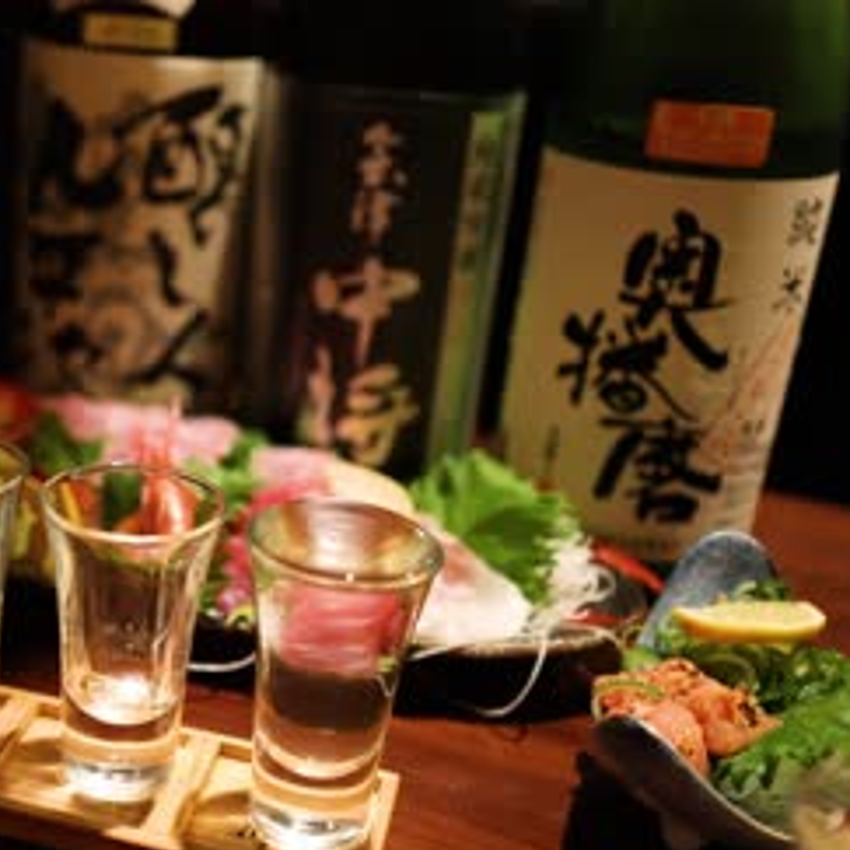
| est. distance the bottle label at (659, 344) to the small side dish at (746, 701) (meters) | 0.158 |
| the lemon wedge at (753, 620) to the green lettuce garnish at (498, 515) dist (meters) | 0.102 |
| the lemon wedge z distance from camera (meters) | 0.644 |
